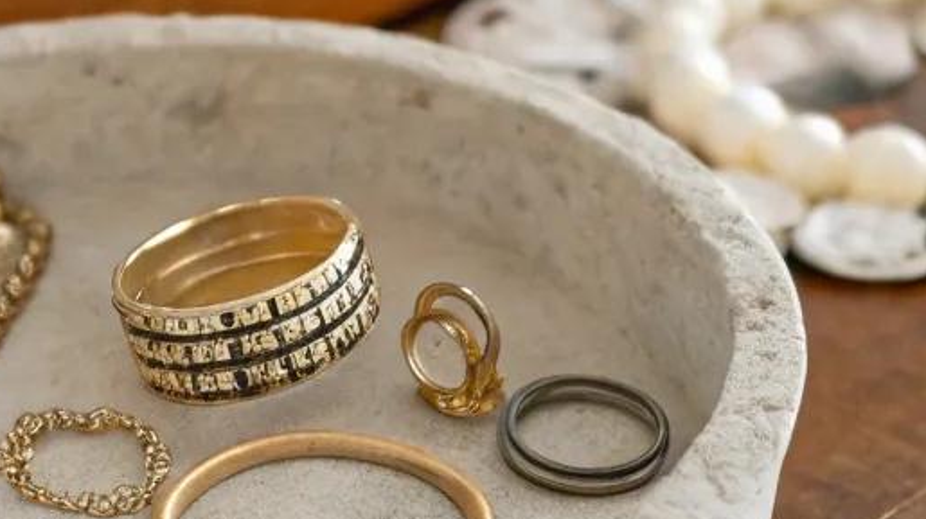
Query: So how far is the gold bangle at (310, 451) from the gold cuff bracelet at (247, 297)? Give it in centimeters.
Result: 4.2 centimeters
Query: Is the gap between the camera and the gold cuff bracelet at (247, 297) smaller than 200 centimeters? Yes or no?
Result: yes
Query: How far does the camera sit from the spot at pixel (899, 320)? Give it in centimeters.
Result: 87.3 centimeters
